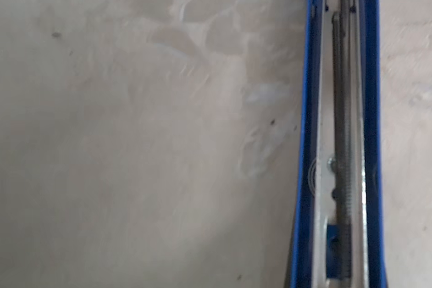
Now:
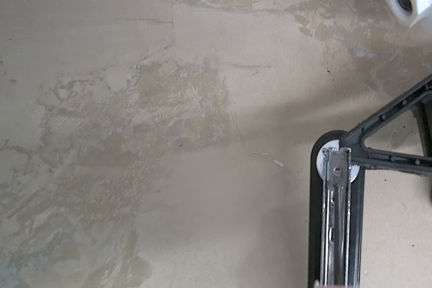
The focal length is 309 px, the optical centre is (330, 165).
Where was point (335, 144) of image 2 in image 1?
moved
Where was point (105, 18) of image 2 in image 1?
out of view
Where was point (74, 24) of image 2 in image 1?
out of view
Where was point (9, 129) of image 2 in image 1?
out of view
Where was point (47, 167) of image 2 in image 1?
out of view
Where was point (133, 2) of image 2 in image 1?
out of view
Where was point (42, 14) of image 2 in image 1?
out of view
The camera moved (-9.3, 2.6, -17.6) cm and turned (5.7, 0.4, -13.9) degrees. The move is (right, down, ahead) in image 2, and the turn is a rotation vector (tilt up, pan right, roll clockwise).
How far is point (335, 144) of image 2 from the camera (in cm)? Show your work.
In image 1: it moved, so can't triangulate
Depth ≈ 19.9 cm
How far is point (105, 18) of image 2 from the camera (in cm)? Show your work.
In image 1: out of view, so can't triangulate
Depth ≈ 27.3 cm
